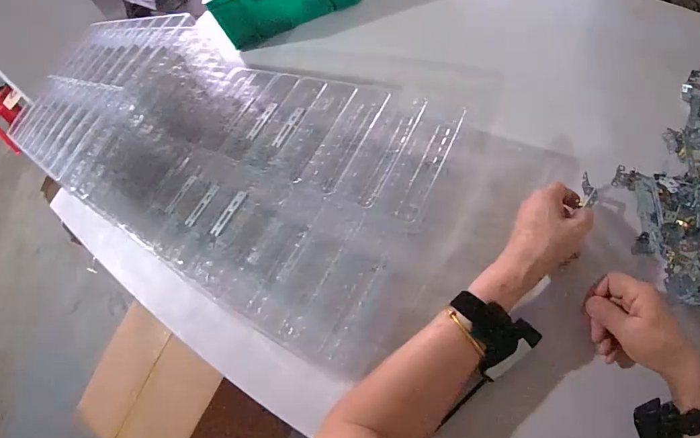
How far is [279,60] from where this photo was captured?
756mm

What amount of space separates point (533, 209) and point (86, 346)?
152.0cm

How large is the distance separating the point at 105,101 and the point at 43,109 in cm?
25.1

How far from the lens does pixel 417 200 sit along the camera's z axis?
0.484m

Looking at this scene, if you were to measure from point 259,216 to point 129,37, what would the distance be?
1.554 feet

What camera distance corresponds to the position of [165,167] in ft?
2.025

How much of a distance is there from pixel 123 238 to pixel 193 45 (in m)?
0.387

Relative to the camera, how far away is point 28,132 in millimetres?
634

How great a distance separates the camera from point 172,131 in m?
0.636

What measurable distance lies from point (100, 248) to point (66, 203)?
0.795 ft

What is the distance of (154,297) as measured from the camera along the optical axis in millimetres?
606

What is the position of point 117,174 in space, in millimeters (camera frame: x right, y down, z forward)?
(-367, -66, 580)

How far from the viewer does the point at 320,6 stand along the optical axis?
0.772m

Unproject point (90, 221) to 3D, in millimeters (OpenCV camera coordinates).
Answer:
(-566, 14, 781)

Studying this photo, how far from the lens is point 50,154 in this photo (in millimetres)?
569

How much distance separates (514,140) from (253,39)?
598mm

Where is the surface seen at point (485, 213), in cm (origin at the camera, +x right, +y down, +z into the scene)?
(17.1, -0.6, 50.2)

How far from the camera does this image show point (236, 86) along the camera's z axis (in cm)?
66.6
